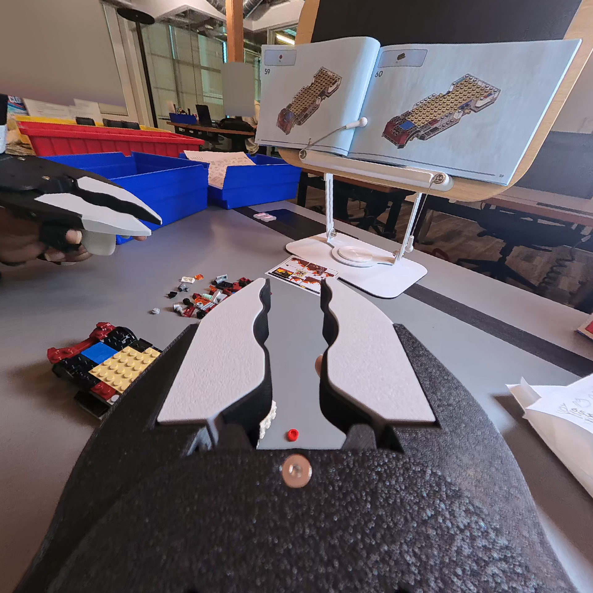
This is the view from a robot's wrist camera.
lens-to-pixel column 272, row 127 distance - 397 mm
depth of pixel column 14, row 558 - 123 mm
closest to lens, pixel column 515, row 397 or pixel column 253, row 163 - pixel column 515, row 397
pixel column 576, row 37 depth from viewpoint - 229 mm
